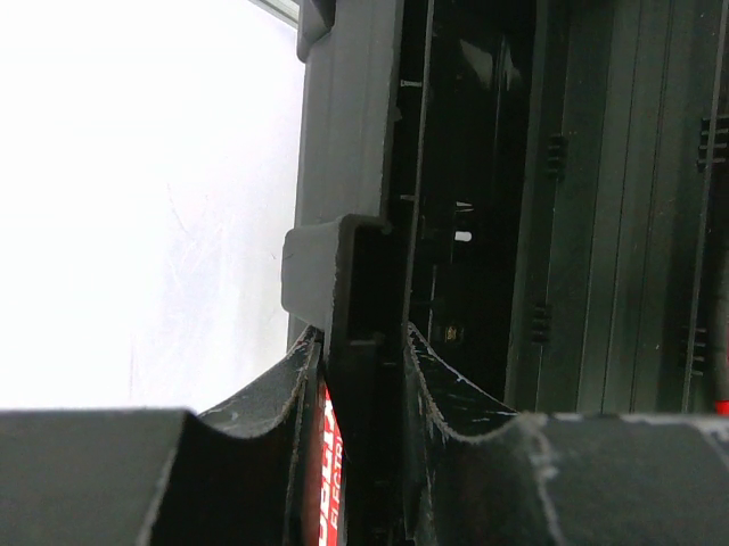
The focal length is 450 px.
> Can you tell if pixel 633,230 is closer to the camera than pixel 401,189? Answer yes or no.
No
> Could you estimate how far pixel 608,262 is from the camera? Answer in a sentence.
From the lens, pixel 608,262 is about 9.2 inches away.
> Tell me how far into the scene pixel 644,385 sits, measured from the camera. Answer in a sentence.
Along the camera's viewing axis, pixel 644,385 is 8.8 inches out.
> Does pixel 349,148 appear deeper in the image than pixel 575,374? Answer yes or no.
No
